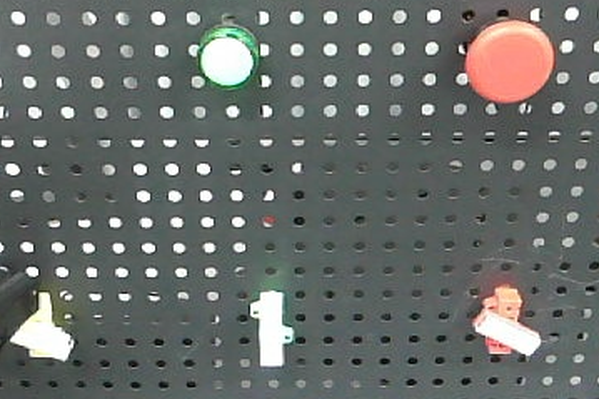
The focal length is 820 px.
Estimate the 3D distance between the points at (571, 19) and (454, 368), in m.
0.211
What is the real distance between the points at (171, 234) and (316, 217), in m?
0.076
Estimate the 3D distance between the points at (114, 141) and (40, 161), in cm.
3.9
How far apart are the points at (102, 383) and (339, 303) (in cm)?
14.9
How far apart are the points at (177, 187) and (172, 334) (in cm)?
9.5
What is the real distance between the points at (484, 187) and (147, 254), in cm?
17.9
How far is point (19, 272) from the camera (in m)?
0.437
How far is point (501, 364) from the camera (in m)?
0.472
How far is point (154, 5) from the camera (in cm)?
37.2
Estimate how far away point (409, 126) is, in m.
0.402
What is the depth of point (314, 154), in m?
0.408
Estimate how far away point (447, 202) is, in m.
0.420
